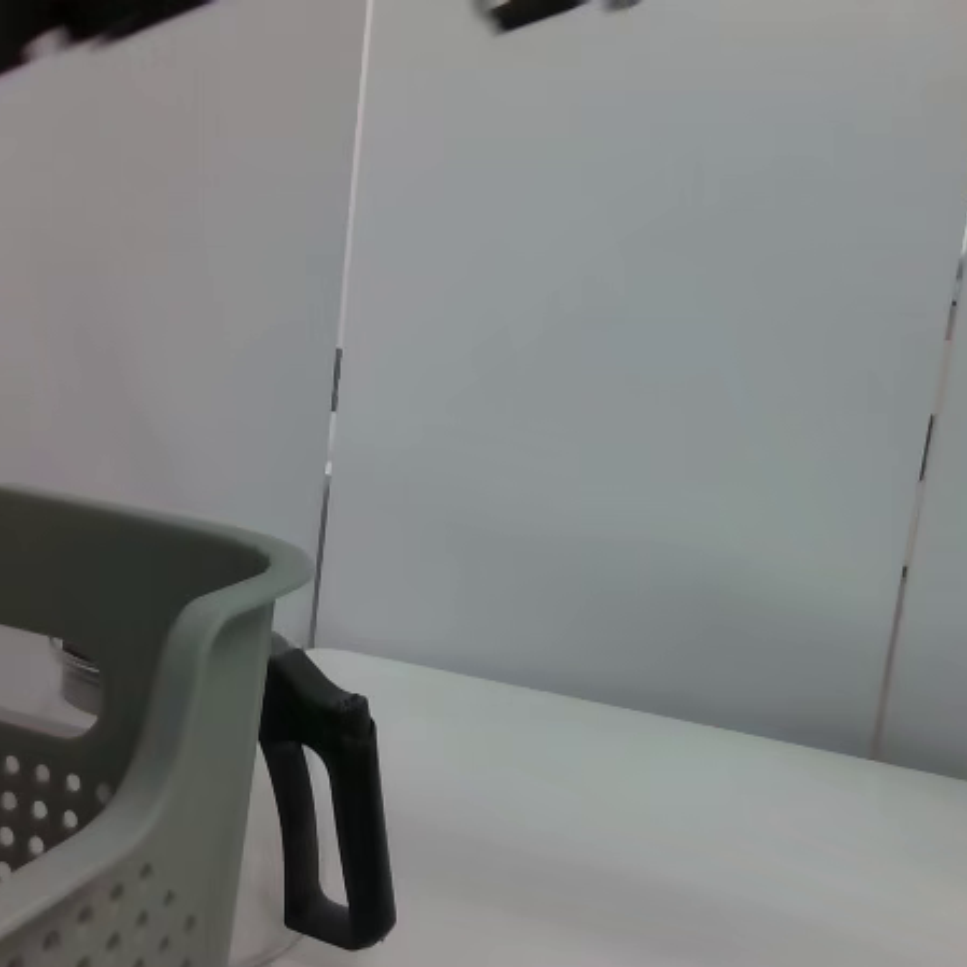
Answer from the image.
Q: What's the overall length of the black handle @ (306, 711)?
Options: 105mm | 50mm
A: 105mm
